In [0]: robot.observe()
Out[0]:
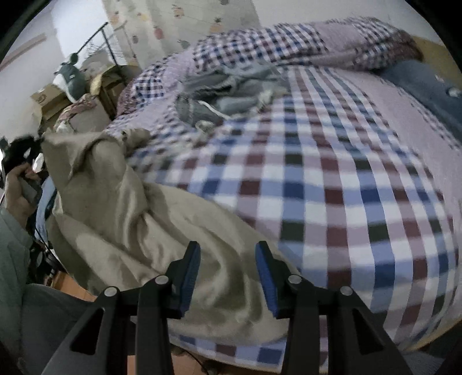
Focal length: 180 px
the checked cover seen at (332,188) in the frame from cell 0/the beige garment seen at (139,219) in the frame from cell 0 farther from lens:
The beige garment.
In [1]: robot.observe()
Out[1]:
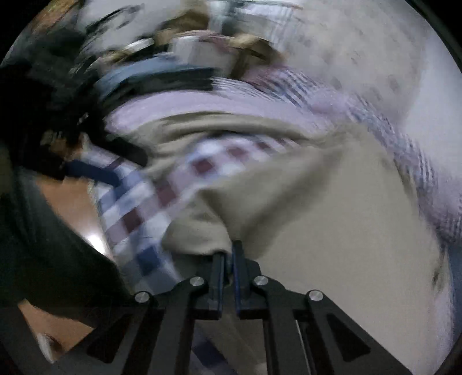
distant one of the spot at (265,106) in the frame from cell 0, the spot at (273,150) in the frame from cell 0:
The spot at (265,106) in the frame from cell 0.
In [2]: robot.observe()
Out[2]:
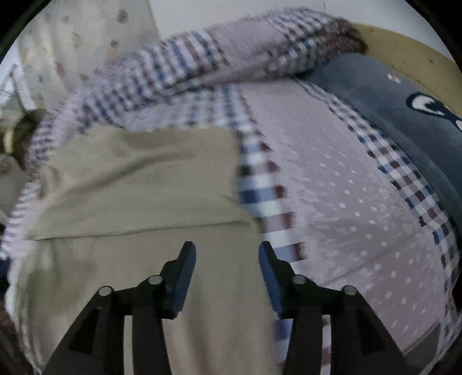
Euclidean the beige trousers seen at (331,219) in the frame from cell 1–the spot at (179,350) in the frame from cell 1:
17.9 cm.
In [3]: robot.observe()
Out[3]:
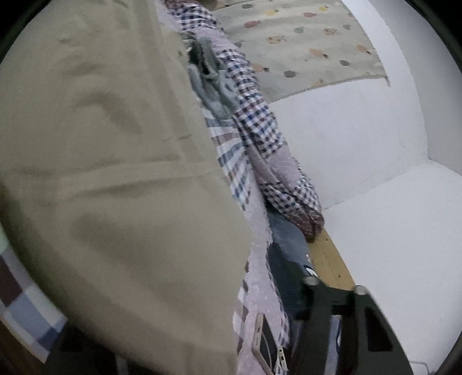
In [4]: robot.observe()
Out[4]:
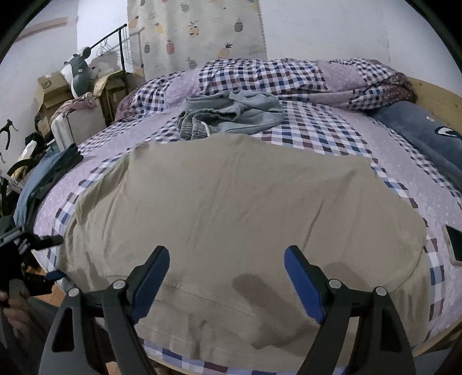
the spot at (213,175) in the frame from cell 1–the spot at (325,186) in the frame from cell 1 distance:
13.6 cm.
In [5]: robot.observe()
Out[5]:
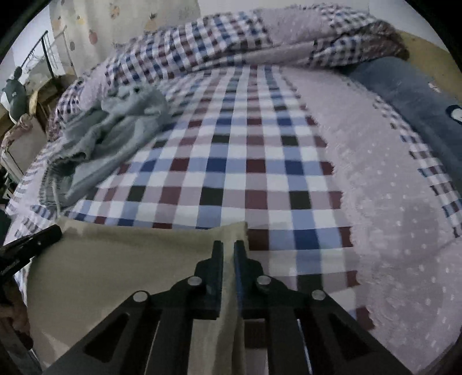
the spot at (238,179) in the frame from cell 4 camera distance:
23.9 cm.
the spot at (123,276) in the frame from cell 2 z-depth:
17.4 cm.
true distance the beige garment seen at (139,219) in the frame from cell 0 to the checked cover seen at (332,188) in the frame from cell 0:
24.6 cm.
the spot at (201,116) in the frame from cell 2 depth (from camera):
36.4 cm.
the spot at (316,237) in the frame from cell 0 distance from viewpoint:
15.1 cm.
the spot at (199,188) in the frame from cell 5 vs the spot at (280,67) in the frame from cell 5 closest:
The spot at (199,188) in the frame from cell 5.
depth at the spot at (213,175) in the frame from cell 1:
16.9 cm.
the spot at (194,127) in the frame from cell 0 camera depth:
37.8 cm.
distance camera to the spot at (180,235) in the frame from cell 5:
14.8 cm.
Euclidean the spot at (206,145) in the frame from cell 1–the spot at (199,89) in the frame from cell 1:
28.3 cm.
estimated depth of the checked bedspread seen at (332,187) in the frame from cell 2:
22.1 cm.
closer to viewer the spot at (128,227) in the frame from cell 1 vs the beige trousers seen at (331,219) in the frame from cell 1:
The spot at (128,227) in the frame from cell 1.
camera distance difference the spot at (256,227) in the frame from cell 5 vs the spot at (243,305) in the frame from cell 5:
11.0 cm.
